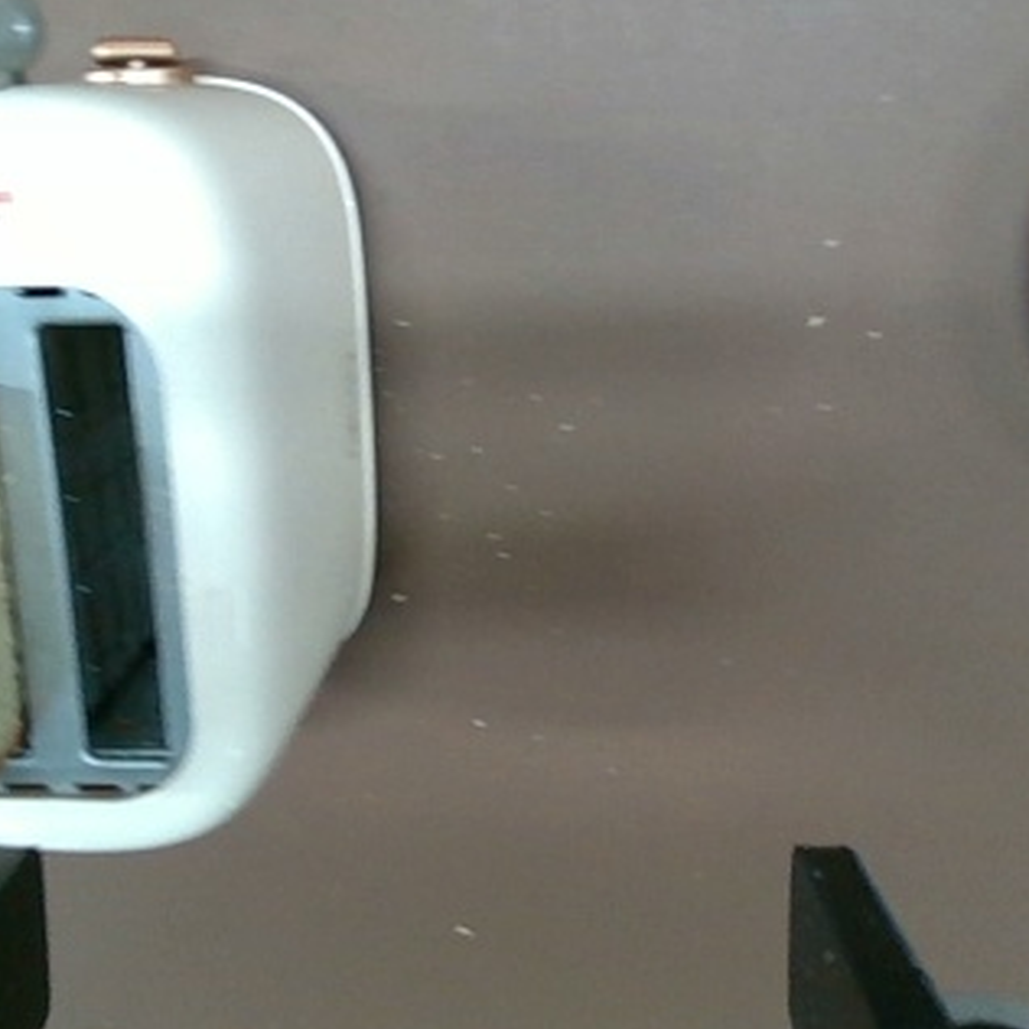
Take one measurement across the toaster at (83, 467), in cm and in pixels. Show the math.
Real size ≈ 21.7 cm
Edge pixels: (70, 84), (96, 848)
Size in pixels = √((96 - 70)² + (848 - 84)²) = 764 px
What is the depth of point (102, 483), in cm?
35.7
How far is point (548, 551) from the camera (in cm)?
50.6
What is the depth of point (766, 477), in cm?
49.1
